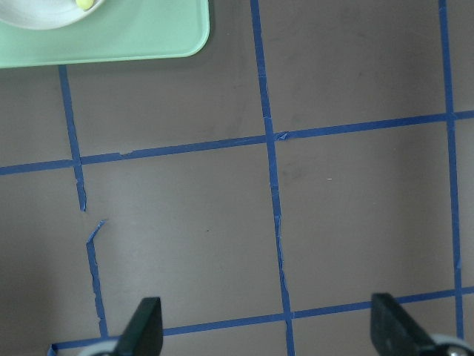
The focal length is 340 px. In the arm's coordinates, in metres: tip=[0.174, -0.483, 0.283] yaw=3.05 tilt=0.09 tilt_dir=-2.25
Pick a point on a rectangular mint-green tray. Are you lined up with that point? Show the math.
Rectangular mint-green tray: at (126, 30)
Going straight down, the gripper lands at: (239, 216)
Error right in the picture ≈ -0.132 m
Error up in the picture ≈ 0.233 m
Picture right, in the arm's axes = (cos(yaw), sin(yaw)) = (cos(3.05), sin(3.05)) = (-0.996, 0.091)
Picture up, in the arm's axes = (-sin(yaw), cos(yaw)) = (-0.091, -0.996)
Move = error right * picture right + error up * picture up = -0.132 * (-0.996, 0.091) + 0.233 * (-0.091, -0.996) = (0.110, -0.244) m
Goal = tip + move = (0.174, -0.483) + (0.110, -0.244) = (0.284, -0.727) m
Distance to move = sqrt(0.110^2 + (-0.244)^2) = 0.268 m
Lined up (within 0.02 m)? 0.268 >= 0.02, so no
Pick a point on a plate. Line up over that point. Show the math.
Plate: at (25, 14)
Going straight down, the gripper lands at: (239, 216)
Error right in the picture ≈ -0.249 m
Error up in the picture ≈ 0.252 m
Picture right, in the arm's axes = (cos(yaw), sin(yaw)) = (cos(3.05), sin(3.05)) = (-0.996, 0.091)
Picture up, in the arm's axes = (-sin(yaw), cos(yaw)) = (-0.091, -0.996)
Move = error right * picture right + error up * picture up = -0.249 * (-0.996, 0.091) + 0.252 * (-0.091, -0.996) = (0.225, -0.274) m
Goal = tip + move = (0.174, -0.483) + (0.225, -0.274) = (0.399, -0.757) m
Distance to move = sqrt(0.225^2 + (-0.274)^2) = 0.355 m
Lined up before the move (within 0.02 m)? 0.355 >= 0.02, so no
